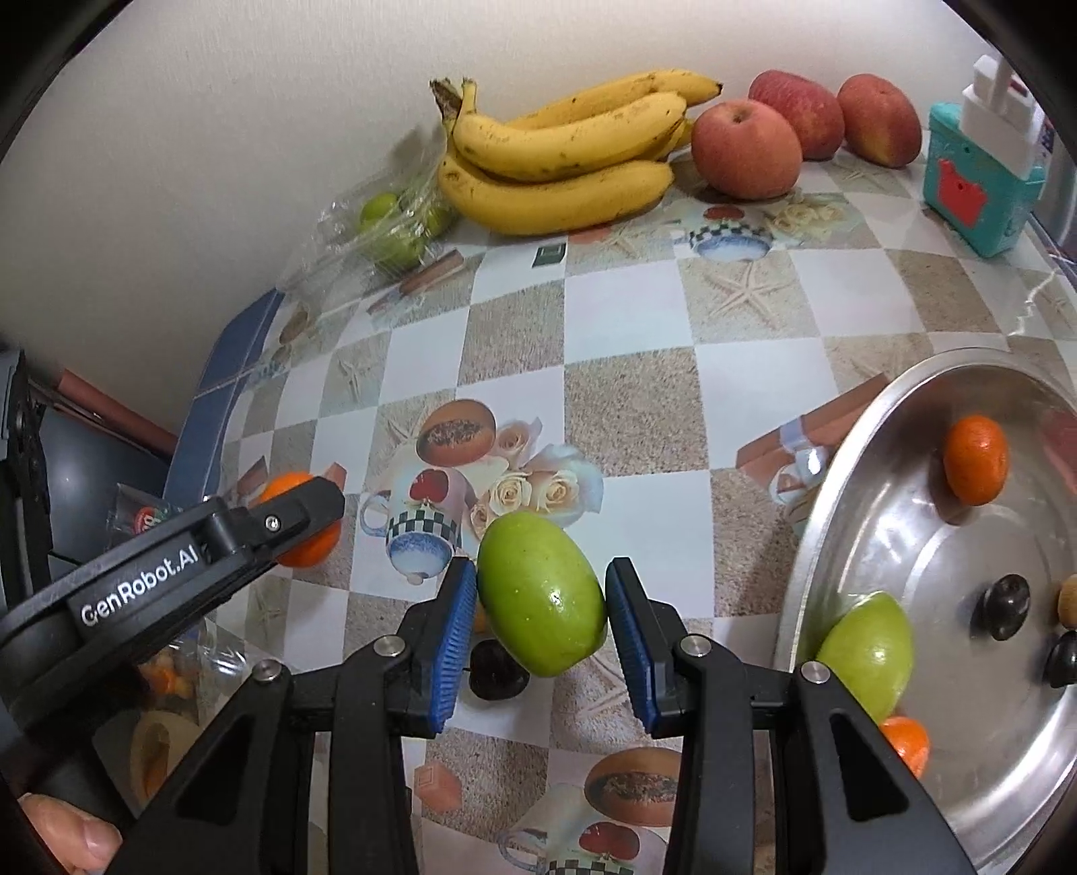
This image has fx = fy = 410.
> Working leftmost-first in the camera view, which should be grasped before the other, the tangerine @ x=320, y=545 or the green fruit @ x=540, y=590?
the tangerine
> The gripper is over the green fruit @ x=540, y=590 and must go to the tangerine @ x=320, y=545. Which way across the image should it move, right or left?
left
